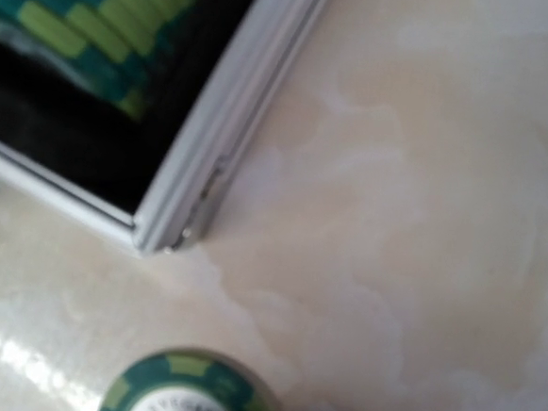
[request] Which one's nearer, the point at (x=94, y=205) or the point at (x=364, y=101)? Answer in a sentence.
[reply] The point at (x=94, y=205) is nearer.
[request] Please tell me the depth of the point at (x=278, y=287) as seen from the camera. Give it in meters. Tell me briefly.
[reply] Roughly 0.099 m from the viewpoint.
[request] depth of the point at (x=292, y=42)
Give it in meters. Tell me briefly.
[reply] Close to 0.092 m.
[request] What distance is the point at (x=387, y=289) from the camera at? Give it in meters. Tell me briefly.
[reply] 0.098 m or so.
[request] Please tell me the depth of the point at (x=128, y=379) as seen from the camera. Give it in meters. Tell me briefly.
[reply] Roughly 0.099 m from the viewpoint.
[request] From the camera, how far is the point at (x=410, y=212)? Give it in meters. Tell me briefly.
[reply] About 0.098 m.
